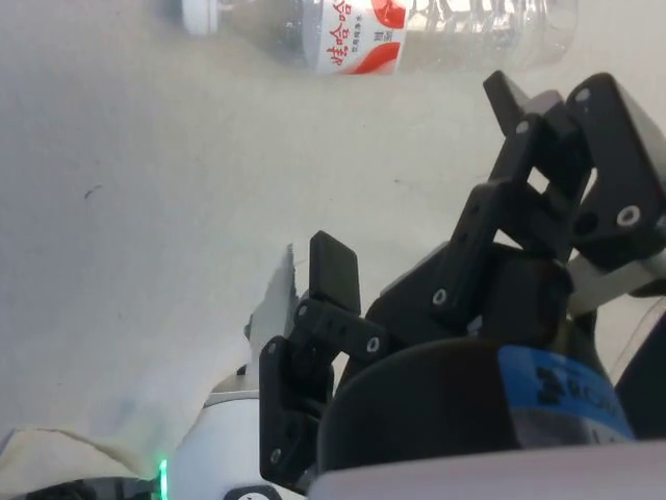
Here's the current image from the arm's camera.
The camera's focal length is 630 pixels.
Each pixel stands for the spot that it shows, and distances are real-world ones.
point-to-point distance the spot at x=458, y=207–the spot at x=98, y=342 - 0.327 metres
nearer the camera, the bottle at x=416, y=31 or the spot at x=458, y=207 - The bottle at x=416, y=31
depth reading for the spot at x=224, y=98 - 0.424 metres
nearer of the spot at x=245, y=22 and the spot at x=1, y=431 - The spot at x=245, y=22
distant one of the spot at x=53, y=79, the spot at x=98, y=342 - The spot at x=98, y=342
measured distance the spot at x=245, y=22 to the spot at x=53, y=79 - 0.123 metres
